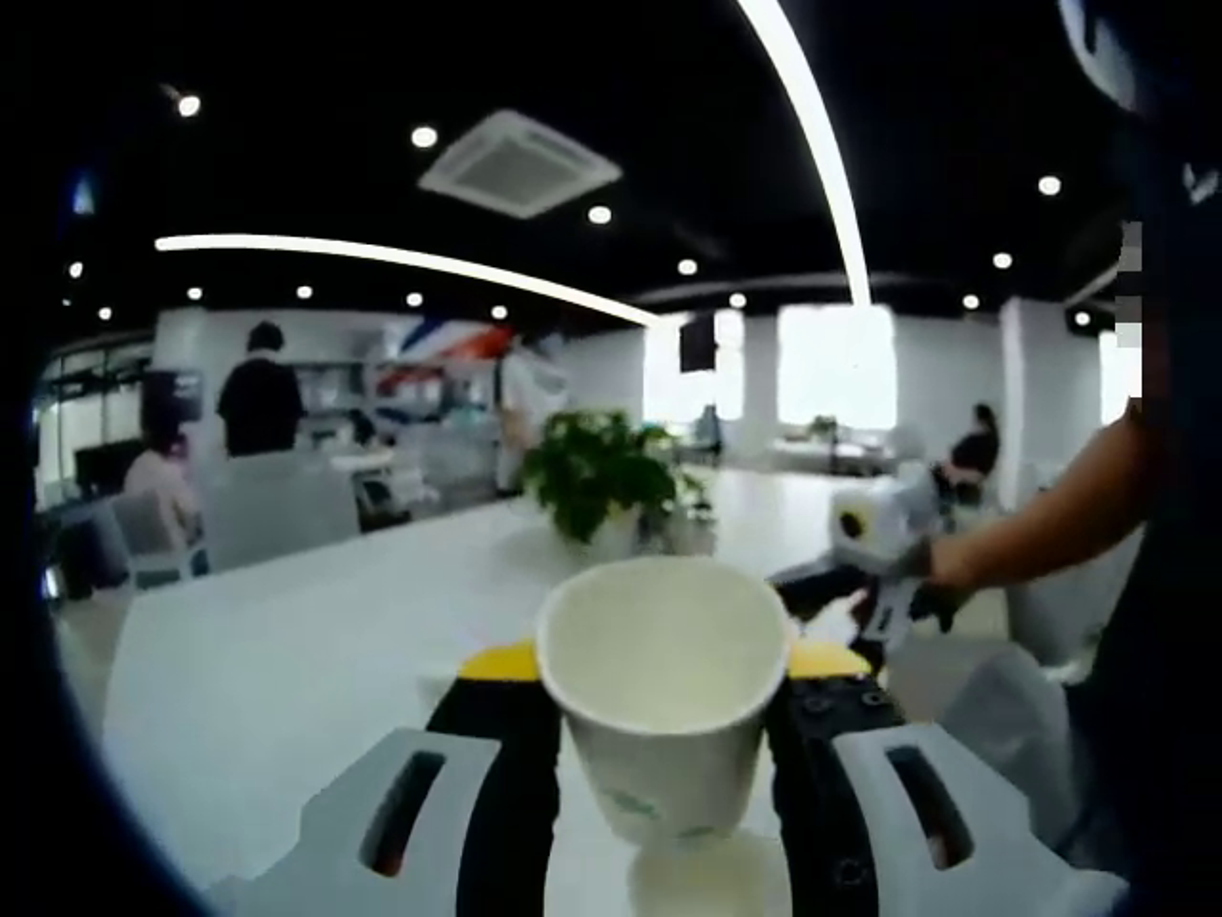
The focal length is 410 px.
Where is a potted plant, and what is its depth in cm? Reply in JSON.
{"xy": [600, 476], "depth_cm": 74.5}
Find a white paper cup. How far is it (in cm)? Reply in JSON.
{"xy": [663, 650], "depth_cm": 10.2}
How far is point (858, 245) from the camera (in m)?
2.70
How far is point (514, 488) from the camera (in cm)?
155.9
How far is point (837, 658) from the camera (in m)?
0.09
